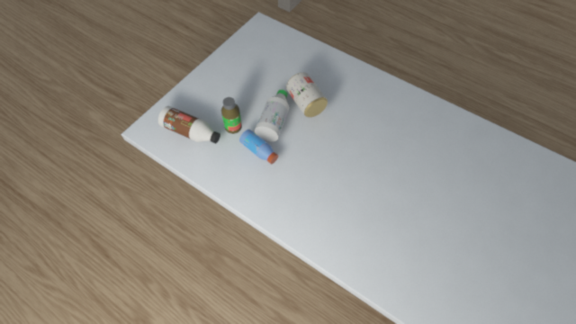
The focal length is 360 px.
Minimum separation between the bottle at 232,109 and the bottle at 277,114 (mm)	46 mm
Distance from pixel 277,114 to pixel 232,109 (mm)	117 mm
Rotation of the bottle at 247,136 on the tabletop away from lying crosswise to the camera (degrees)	42°
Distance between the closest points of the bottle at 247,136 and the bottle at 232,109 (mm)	33 mm
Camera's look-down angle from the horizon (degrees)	60°
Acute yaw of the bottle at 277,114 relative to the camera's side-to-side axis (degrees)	74°
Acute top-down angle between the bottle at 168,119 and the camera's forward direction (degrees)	66°
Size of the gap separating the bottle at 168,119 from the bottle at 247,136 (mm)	52 mm
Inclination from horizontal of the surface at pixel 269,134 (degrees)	89°
